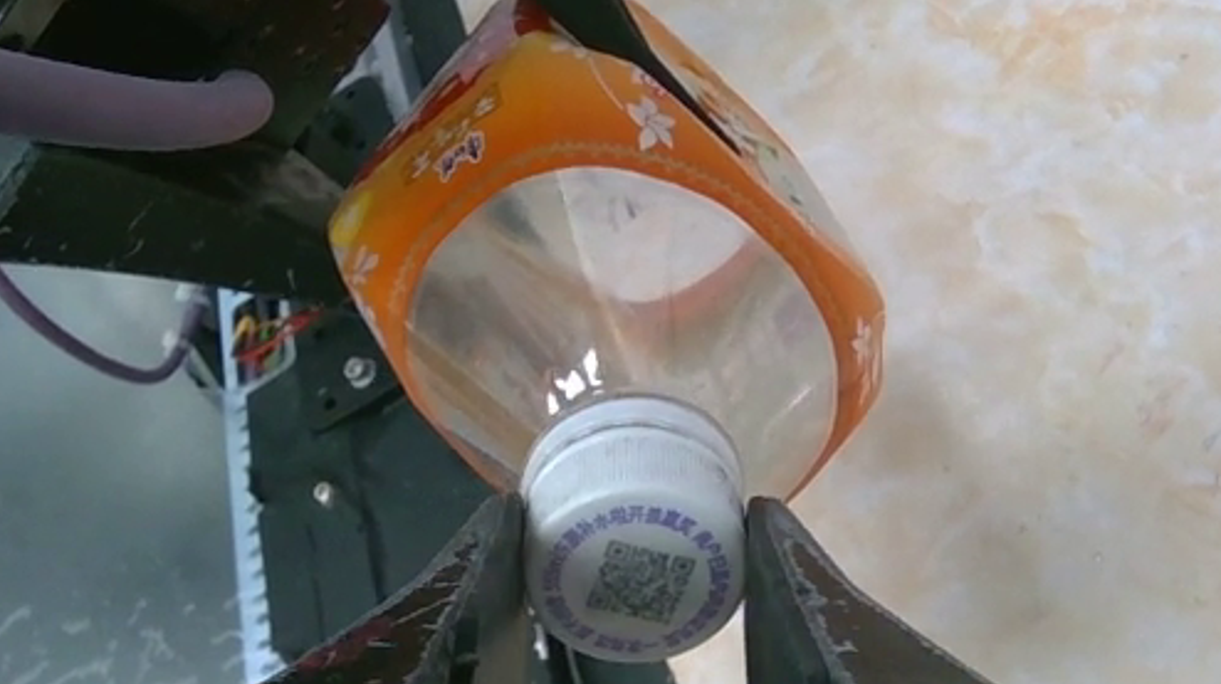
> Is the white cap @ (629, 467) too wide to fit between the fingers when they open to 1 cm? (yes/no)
Yes
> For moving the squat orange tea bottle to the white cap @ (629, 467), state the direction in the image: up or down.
Down
